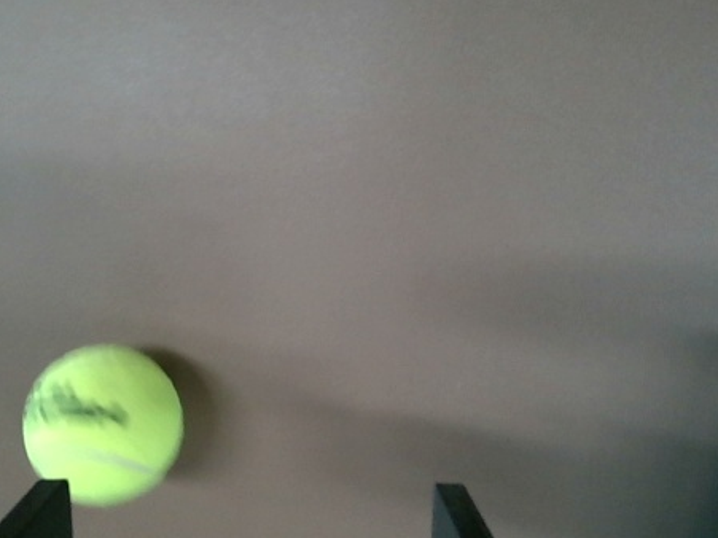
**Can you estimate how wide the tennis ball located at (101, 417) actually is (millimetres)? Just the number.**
63

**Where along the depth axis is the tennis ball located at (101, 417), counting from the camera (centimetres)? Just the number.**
24.1

